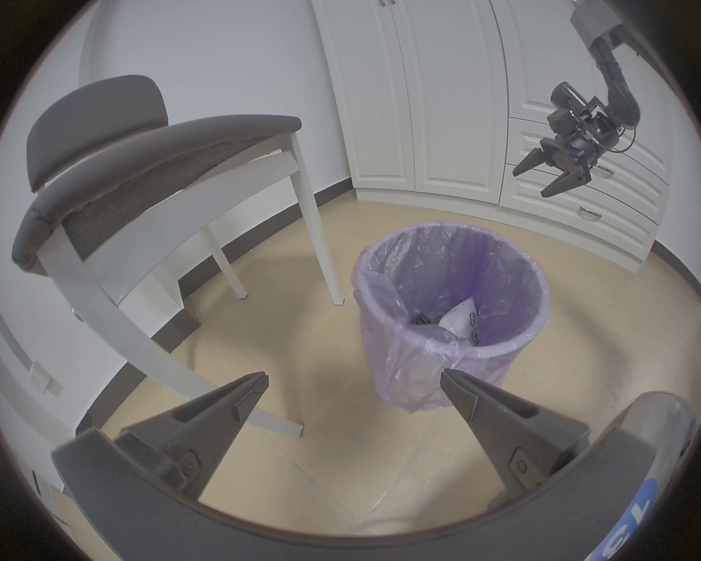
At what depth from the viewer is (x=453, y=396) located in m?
0.077

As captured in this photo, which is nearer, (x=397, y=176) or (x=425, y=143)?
(x=425, y=143)

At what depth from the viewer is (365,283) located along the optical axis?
0.204 m

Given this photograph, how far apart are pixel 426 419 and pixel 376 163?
1.062 metres

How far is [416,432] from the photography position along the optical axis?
263mm

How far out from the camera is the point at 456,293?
32.8 centimetres

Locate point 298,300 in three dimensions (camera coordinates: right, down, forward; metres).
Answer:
(-0.158, 0.059, 0.567)

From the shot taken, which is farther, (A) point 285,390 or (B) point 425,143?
(B) point 425,143

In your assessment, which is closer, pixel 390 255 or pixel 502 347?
pixel 502 347

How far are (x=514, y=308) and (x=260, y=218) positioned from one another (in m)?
1.056

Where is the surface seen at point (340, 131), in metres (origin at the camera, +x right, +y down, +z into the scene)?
(-0.063, -1.019, 1.087)

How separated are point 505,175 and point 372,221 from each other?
0.617m

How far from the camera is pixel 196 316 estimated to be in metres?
0.582

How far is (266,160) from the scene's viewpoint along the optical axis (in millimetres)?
218

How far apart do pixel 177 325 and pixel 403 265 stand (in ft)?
2.318

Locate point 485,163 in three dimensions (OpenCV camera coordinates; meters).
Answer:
(0.544, -0.471, 0.583)

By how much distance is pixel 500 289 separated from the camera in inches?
9.24

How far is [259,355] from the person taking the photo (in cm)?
43.7

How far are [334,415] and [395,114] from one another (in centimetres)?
108.5

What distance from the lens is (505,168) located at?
0.540m

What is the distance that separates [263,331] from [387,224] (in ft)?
2.173

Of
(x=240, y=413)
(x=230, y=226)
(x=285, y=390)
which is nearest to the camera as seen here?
(x=240, y=413)

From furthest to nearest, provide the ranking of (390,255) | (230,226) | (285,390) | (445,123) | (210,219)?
(230,226)
(445,123)
(285,390)
(390,255)
(210,219)
